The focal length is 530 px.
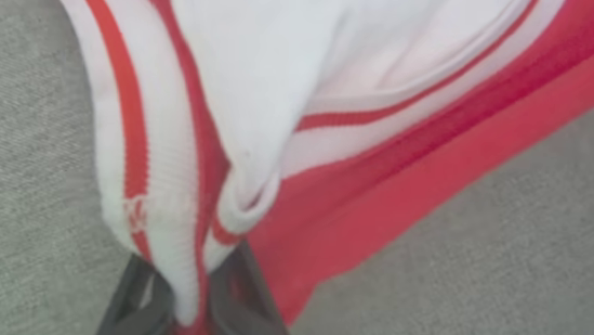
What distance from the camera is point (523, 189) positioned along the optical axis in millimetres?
177

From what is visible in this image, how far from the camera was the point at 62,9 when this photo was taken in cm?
14.9

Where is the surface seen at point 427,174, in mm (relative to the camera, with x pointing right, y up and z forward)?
(38, -2, 163)

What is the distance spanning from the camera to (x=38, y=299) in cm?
13.5

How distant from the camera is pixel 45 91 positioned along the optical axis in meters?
0.144

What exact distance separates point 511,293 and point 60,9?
16.2 centimetres

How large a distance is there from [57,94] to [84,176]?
2.5cm

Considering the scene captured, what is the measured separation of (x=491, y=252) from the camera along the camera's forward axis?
17.2 centimetres

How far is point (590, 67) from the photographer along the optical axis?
7.12 inches

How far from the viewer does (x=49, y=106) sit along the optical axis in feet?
0.471

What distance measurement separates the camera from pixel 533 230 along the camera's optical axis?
0.176 m

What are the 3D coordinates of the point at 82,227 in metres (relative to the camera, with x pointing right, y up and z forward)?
(-0.059, -0.016, 0.142)

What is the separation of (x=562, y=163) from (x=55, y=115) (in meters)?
0.157

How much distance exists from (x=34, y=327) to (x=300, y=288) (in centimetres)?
7.5

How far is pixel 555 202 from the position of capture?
0.179 meters

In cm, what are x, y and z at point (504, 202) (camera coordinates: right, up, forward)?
(6.4, -1.1, 17.4)

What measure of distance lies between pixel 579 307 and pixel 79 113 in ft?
0.551
